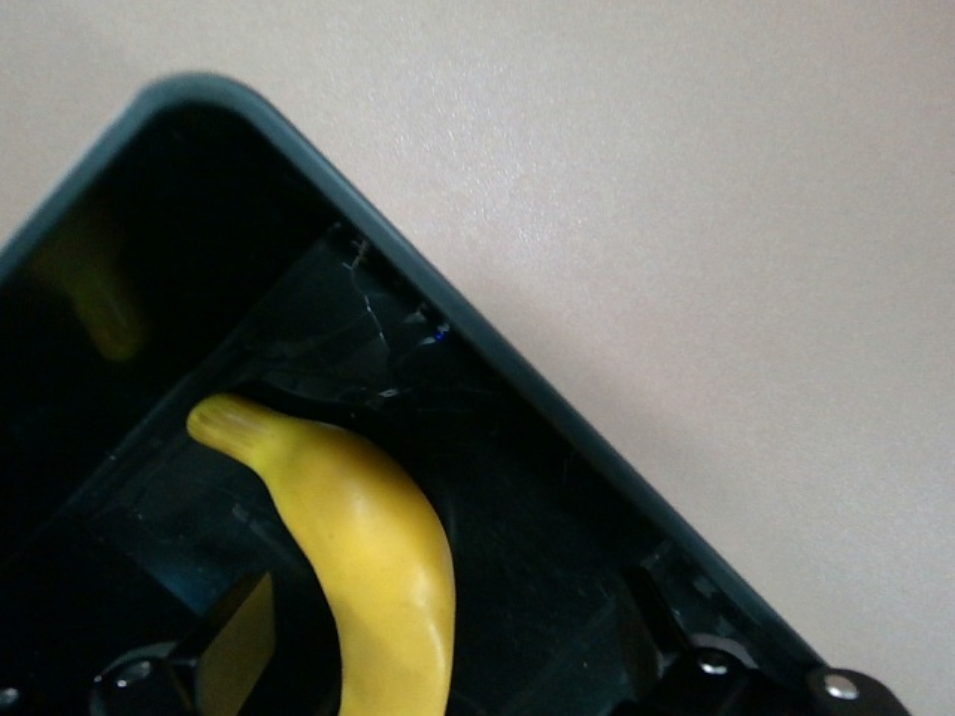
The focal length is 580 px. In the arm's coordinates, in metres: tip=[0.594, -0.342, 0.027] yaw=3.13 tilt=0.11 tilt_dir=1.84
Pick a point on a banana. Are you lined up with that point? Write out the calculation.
Banana: at (358, 560)
Spot straight below the gripper: (446, 563)
Error right in the image ≈ -0.025 m
Error up in the image ≈ 0.007 m
Image right, in the arm's axes = (cos(yaw), sin(yaw)) = (cos(3.13), sin(3.13)) = (-1.000, 0.012)
Image up, in the arm's axes = (-sin(yaw), cos(yaw)) = (-0.012, -1.000)
Move = error right × image right + error up × image up = -0.025 × (-1.000, 0.012) + 0.007 × (-0.012, -1.000) = (0.025, -0.007) m
New position = tip + move = (0.594, -0.342) + (0.025, -0.007) = (0.619, -0.349) m
Length of the move = √(0.025² + (-0.007)²) = 0.026 m
Lined up (within 0.02 m)? 0.026 ≥ 0.02, so no
